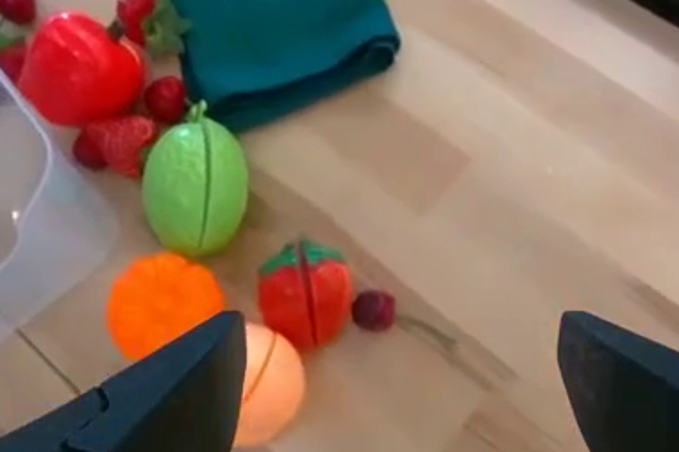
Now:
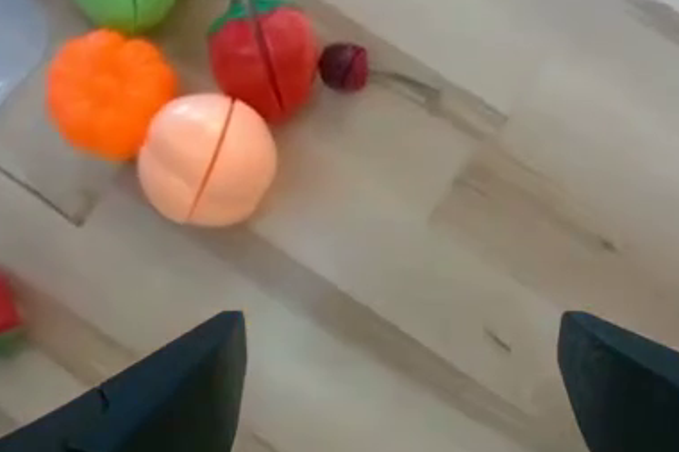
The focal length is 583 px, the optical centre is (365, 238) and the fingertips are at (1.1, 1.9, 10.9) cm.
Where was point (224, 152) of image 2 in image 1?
[262, 385]
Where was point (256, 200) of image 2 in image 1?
[281, 425]
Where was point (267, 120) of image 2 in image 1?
[300, 352]
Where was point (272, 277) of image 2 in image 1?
out of view
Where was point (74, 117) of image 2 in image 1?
[128, 327]
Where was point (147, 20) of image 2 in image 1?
[210, 247]
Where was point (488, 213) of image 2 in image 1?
out of view
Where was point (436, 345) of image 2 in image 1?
out of view
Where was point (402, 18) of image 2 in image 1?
[429, 274]
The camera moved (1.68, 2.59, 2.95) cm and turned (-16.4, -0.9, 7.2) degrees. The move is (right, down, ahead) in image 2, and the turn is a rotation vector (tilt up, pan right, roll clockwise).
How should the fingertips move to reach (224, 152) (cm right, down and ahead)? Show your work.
In image 1: (262, 385)
Lens distortion: small
Corrected for the turn = (262, 385) rotated by (16.4, 0.9, -7.2) degrees = (283, 226)
Disparity in y = 226 - 152 = 74 px
Pixels from centre = 226 - 238 = -12 px
Depth = (focal length × move down - pixels from centre × move ahead) / disparity = (583 × 2.59 - (-12) × 2.95) / 74 = (1509.97 - (-35.4)) / 74 = 1545.37 / 74 = 20.9 cm
Right of the camera = (x - centre x) × depth / focal length = (224 - 365) × 20.9 / 583 = -5.1 cm
Down from the camera = (y - centre y) × depth / focal length = (152 - 238) × 20.9 / 583 = -3.1 cm
Offset = (right, down, depth) - fingertips = (-5.1, -3.1, 20.9) - (1.1, 1.9, 10.9) = (-6.2, -5.0, 10.0) cm
Between the fingers? no
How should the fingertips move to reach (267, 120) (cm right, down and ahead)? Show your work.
In image 1: (300, 352)
Lens distortion: small
Corrected for the turn = (300, 352) rotated by (16.4, 0.9, -7.2) degrees = (314, 190)
Disparity in y = 190 - 120 = 70 px
Pixels from centre = 190 - 238 = -48 px
Depth = (focal length × move down - pixels from centre × move ahead) / disparity = (583 × 2.59 - (-48) × 2.95) / 70 = (1509.97 - (-141.6)) / 70 = 1651.57 / 70 = 23.6 cm
Right of the camera = (x - centre x) × depth / focal length = (267 - 365) × 23.6 / 583 = -4.0 cm
Down from the camera = (y - centre y) × depth / focal length = (120 - 238) × 23.6 / 583 = -4.8 cm
Offset = (right, down, depth) - fingertips = (-4.0, -4.8, 23.6) - (1.1, 1.9, 10.9) = (-5.1, -6.7, 12.7) cm
Between the fingers? no
